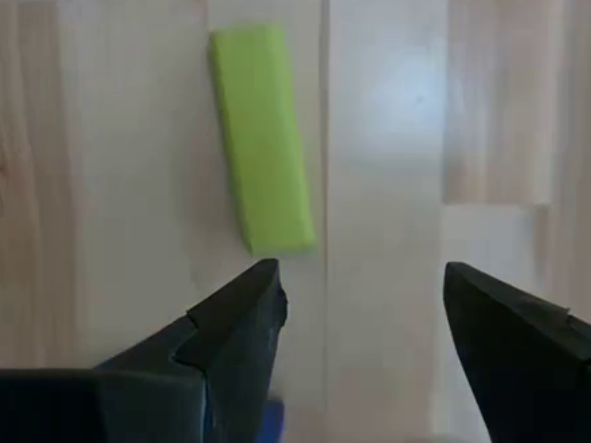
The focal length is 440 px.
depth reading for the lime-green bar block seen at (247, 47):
14.6 centimetres
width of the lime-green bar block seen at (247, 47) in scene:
2.5 centimetres
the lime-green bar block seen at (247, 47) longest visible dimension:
7.7 centimetres
